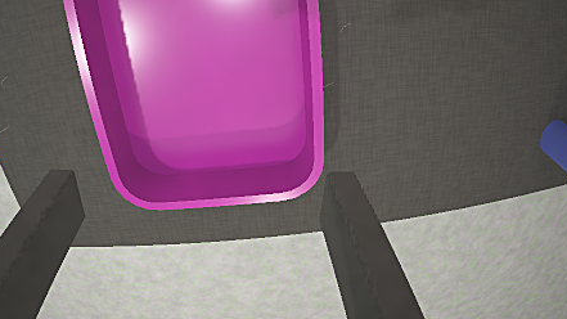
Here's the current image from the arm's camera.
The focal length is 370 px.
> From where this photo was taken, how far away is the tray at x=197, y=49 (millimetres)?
275 millimetres
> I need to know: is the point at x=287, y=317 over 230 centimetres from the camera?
no
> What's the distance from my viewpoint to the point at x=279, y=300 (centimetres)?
166.5 centimetres
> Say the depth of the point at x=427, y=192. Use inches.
14.7 inches
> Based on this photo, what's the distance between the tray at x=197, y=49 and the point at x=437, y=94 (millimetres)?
216 millimetres
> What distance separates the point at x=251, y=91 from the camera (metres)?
0.298 metres
